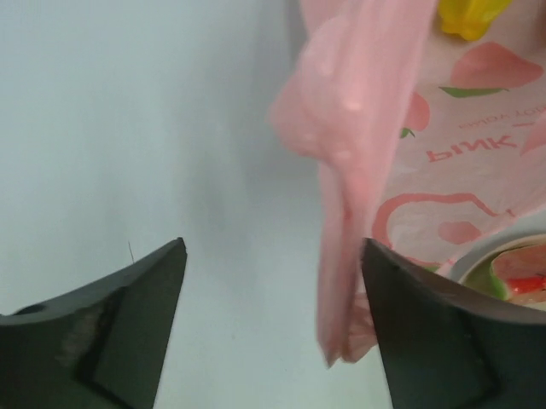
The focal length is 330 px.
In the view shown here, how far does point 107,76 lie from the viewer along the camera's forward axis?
33.2cm

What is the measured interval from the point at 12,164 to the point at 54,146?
0.05m

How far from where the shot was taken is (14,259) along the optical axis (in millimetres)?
322

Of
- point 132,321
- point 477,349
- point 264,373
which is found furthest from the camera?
point 264,373

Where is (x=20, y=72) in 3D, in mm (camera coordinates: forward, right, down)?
(338, -262, -138)

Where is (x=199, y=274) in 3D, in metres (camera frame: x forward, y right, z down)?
(0.311, -0.072, 0.063)

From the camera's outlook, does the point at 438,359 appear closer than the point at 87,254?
Yes

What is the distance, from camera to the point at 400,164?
30.2cm

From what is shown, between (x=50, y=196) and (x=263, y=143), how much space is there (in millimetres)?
216

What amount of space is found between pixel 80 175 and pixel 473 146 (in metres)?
0.37

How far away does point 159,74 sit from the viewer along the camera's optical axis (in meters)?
0.33

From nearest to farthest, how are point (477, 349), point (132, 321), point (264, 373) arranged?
point (477, 349)
point (132, 321)
point (264, 373)

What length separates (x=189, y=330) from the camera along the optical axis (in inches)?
12.10

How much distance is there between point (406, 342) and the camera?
0.10 metres

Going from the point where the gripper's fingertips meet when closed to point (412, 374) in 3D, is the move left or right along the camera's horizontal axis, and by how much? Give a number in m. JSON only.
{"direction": "right", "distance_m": 0.042}

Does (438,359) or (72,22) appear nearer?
(438,359)

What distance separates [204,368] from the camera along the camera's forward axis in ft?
1.00

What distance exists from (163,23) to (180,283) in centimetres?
29.9

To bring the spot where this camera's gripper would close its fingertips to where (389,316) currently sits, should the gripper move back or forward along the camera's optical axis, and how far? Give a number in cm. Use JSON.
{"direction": "back", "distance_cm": 3.3}

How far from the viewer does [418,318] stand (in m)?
0.09

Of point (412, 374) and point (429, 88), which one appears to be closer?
point (412, 374)

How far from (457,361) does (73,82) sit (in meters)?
0.39

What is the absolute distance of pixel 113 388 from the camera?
0.09 metres

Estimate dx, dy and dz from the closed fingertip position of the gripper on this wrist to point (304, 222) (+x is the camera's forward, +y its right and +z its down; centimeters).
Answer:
(15.9, 2.8, -0.3)

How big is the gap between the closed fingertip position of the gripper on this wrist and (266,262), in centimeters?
16.2

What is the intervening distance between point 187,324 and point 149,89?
230 mm

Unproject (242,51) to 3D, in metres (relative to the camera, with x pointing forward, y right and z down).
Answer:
(0.325, -0.033, -0.153)
